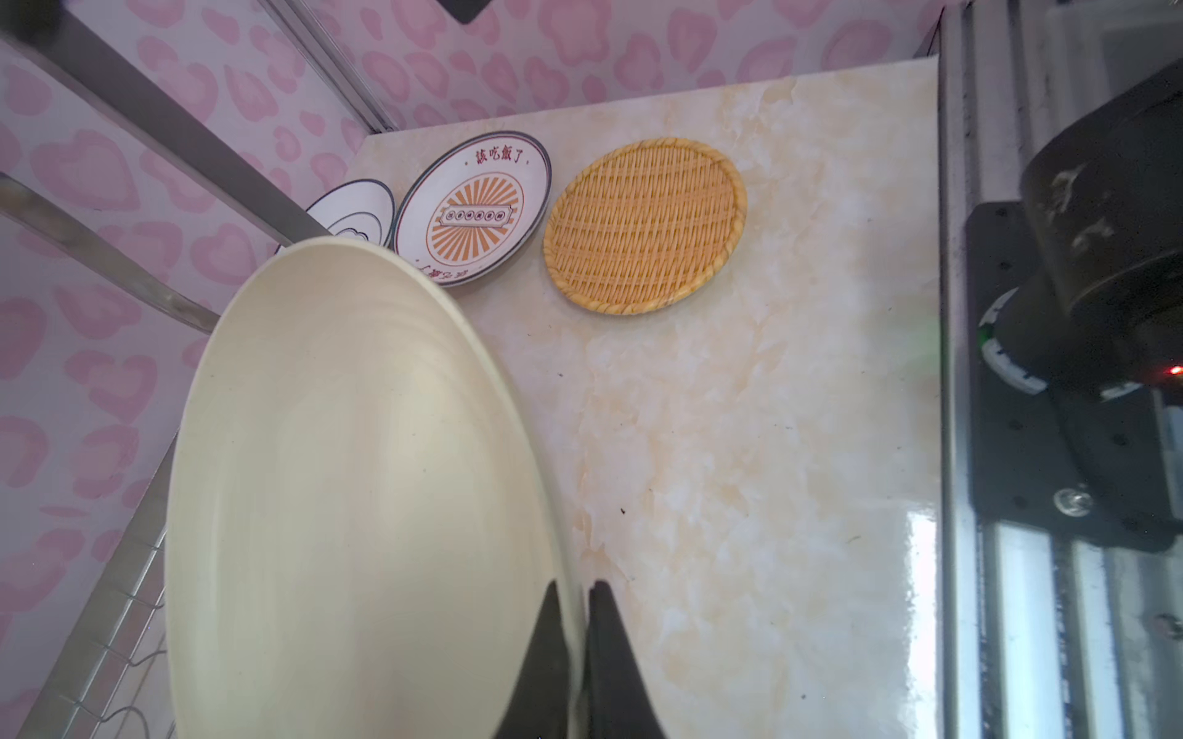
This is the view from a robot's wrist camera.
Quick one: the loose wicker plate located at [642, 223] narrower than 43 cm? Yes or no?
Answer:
Yes.
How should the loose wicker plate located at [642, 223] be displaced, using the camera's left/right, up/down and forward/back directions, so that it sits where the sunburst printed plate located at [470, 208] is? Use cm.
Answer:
Left: 18.3 cm, up: 4.8 cm, forward: 9.7 cm.
